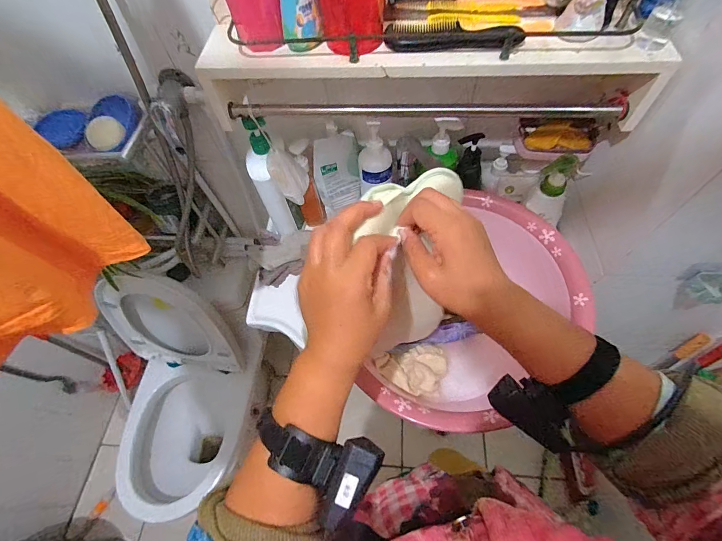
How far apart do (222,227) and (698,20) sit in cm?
95.0

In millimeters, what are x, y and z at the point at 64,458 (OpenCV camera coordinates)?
(-1142, 726, 1362)

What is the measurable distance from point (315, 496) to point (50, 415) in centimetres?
155.7

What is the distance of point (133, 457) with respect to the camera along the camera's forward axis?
103.9 centimetres

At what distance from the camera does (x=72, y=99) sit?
65.0 cm

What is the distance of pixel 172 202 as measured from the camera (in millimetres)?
831

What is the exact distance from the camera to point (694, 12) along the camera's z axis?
410 mm

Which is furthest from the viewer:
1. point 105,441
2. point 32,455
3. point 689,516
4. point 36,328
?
point 105,441

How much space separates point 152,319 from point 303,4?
92.7 cm

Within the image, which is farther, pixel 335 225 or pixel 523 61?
pixel 523 61

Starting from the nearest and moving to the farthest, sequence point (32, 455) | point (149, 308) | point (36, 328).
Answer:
point (36, 328) < point (149, 308) < point (32, 455)

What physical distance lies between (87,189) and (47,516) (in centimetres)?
165.3

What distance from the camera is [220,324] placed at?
0.952 m

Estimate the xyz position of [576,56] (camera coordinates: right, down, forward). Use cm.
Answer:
(27.1, -27.0, 44.5)

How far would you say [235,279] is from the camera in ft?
3.355

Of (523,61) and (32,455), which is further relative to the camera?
(32,455)

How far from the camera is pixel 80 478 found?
4.596ft

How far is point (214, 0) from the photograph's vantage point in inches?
19.58

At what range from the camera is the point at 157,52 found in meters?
0.587

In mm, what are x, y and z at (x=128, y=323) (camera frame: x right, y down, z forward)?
(-668, 152, 1016)

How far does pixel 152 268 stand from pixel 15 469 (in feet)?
3.383

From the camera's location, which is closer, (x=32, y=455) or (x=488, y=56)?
(x=488, y=56)

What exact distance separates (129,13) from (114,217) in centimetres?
41.9
